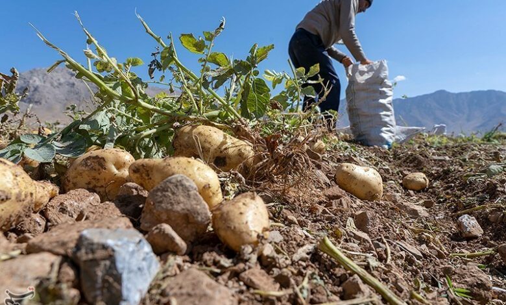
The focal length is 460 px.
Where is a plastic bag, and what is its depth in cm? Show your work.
Pixel: (371, 104)
Opposite edges: (366, 65), (376, 145)
Span in the image = √((376 − 366)² + (145 − 65)²) = 81 px
Actual span ≈ 79.2 cm
Distance = focal length × actual span ÷ span in the image = 460 × 79.2 ÷ 81 = 449.8 cm
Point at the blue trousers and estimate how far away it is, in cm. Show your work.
Pixel: (310, 57)
Opposite edges: (298, 29), (335, 110)
Span in the image = √((335 − 298)² + (110 − 29)²) = 89 px
Actual span ≈ 85.8 cm
Distance = focal length × actual span ÷ span in the image = 460 × 85.8 ÷ 89 = 443.5 cm
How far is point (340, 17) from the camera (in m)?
4.35
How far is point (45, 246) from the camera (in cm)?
139.9
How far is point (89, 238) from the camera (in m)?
1.34
